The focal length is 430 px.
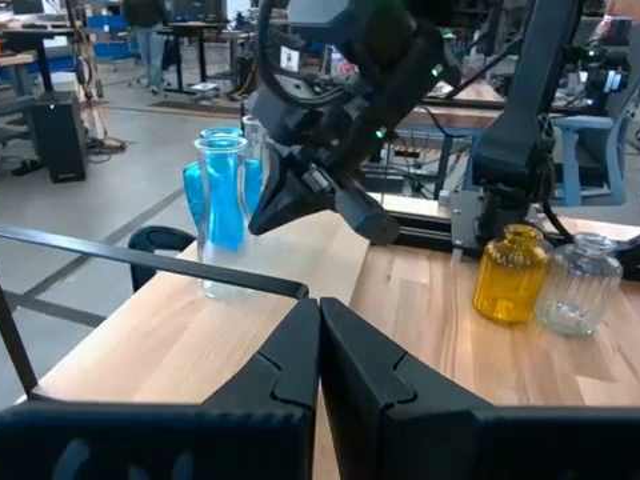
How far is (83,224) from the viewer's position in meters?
2.492

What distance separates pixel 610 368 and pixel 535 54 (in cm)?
34.1

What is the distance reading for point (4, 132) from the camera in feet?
11.014

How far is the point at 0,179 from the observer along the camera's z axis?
3051 mm

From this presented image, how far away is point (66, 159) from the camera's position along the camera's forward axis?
123.57 inches

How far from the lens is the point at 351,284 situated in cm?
44.8

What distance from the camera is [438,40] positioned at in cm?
31.5

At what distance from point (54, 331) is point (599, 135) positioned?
231.3 centimetres

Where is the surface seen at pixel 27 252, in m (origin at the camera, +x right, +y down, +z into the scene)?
(-1.569, 0.068, 2.173)

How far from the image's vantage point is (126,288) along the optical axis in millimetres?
1931

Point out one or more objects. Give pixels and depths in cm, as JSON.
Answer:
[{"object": "shelf post", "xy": [3, 315], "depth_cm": 26.0}]

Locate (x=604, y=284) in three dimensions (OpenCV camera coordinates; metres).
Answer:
(0.277, 0.044, 0.443)

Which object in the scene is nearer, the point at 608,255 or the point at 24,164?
the point at 608,255

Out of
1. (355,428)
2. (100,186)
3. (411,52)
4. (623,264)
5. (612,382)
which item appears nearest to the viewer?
(355,428)

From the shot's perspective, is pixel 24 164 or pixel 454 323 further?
pixel 24 164

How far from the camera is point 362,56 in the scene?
296 mm

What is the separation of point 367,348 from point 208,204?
406mm

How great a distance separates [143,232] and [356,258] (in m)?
0.270
